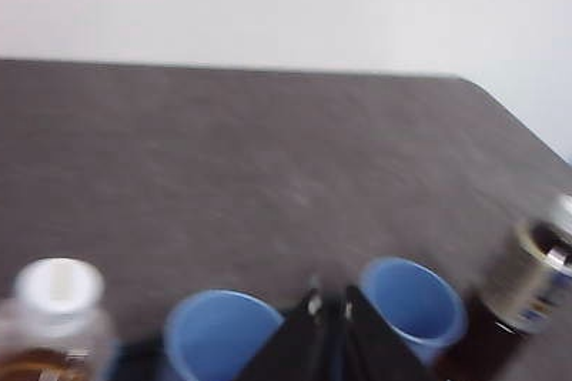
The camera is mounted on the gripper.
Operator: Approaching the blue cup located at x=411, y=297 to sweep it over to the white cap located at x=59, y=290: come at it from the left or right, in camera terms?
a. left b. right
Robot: b. right
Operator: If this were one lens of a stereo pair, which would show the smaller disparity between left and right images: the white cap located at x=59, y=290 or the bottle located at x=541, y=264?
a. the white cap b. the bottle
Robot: b. the bottle
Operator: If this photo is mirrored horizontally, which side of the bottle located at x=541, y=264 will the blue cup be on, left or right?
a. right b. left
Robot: a. right
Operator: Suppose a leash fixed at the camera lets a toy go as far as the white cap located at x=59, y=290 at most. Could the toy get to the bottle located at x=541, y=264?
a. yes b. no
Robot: b. no
